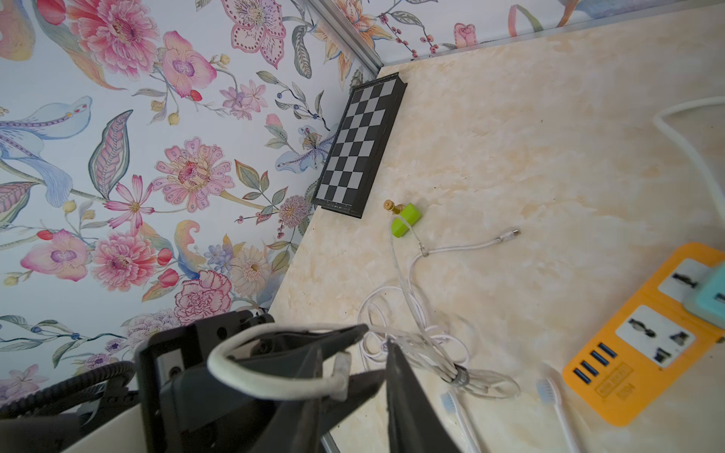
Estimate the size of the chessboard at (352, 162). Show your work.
Physical size ≈ 31.6 cm
Edges: (336, 211), (381, 78)
Size in the image = √((381 − 336)² + (211 − 78)²) = 140 px
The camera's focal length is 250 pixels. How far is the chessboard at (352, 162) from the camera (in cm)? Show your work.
Depth = focal length × physical size ÷ size in the image = 250 × 31.6 ÷ 140 = 56.4 cm
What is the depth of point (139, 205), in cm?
51.6
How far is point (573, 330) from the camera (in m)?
0.270
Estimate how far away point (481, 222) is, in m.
0.372
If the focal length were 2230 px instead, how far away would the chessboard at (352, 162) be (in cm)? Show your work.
Depth = focal length × physical size ÷ size in the image = 2230 × 31.6 ÷ 140 = 503.3 cm
